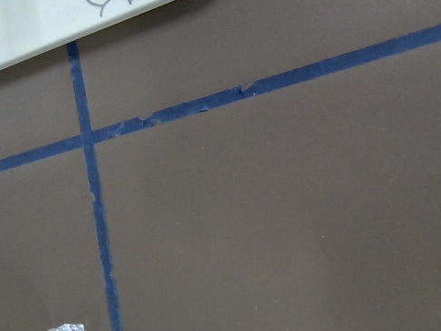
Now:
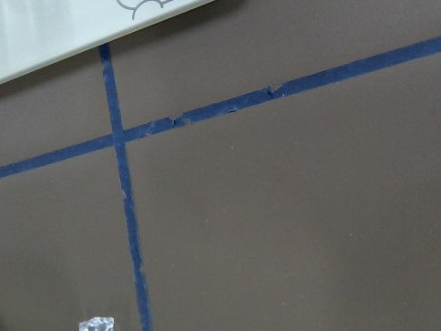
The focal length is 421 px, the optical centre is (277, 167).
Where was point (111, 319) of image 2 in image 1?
[81, 326]
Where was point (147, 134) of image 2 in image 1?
[116, 135]
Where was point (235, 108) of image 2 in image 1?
[205, 108]
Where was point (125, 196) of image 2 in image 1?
[94, 199]
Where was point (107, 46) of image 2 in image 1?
[75, 45]
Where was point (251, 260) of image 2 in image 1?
[223, 264]
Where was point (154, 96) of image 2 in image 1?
[123, 95]
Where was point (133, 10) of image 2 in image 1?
[101, 7]
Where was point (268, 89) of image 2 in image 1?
[239, 88]
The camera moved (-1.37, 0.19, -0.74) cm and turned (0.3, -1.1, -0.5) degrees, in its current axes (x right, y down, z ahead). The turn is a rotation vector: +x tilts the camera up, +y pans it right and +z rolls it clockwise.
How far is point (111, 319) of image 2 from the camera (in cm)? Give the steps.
Match in image 1: (81, 326)
Lens distortion: small
With the camera's turn undone = (81, 326) rotated by (-0.3, 1.1, 0.5) degrees = (89, 325)
Parallax in x = 89 - 111 = -22 px
Pixels from centre = 89 - 277 = -188 px
Depth = (focal length × move right - pixels from centre × move ahead) / parallax = (421 × (-1.37) - (-188) × (-0.74)) / (-22) = (-576.77 - 139.12) / (-22) = -715.89 / (-22) = 32.5 cm
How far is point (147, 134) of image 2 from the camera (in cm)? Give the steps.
Match in image 1: (116, 135)
Lens distortion: small
With the camera's turn undone = (116, 135) rotated by (-0.3, 1.1, 0.5) degrees = (126, 136)
Parallax in x = 126 - 147 = -21 px
Pixels from centre = 126 - 277 = -151 px
Depth = (focal length × move right - pixels from centre × move ahead) / parallax = (421 × (-1.37) - (-151) × (-0.74)) / (-21) = (-576.77 - 111.74) / (-21) = -688.51 / (-21) = 32.8 cm
